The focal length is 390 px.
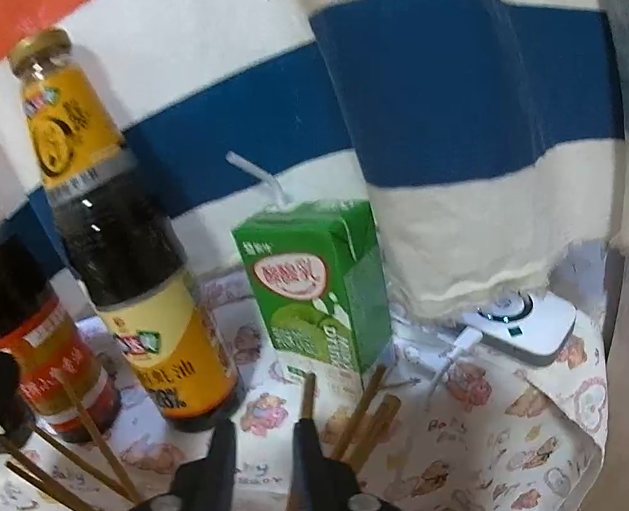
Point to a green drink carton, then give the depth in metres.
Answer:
[318, 294], 0.192 metres

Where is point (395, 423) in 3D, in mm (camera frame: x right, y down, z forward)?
(50, 96, 211)

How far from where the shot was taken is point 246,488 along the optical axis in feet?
0.698

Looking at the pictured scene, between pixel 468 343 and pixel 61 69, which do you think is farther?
pixel 468 343

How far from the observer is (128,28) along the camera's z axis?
16.3 centimetres

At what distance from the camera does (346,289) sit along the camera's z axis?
180mm

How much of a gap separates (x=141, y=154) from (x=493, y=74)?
17.8cm

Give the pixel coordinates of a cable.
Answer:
[454,354]

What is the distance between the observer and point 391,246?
0.144 metres

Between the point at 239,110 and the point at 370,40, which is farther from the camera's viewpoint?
the point at 239,110

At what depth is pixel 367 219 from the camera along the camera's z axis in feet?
0.630

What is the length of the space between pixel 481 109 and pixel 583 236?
0.339ft

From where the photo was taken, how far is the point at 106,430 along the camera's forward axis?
0.755 feet

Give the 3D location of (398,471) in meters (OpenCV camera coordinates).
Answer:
(0.061, 0.141, 0.229)

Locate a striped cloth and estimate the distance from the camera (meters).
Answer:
(458, 59), 0.104 meters

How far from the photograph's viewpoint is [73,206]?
0.515 feet

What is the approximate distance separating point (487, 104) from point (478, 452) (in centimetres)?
20.6

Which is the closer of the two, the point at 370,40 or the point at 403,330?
the point at 370,40

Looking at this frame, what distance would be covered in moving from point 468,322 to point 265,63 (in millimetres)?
190

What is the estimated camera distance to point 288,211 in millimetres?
205
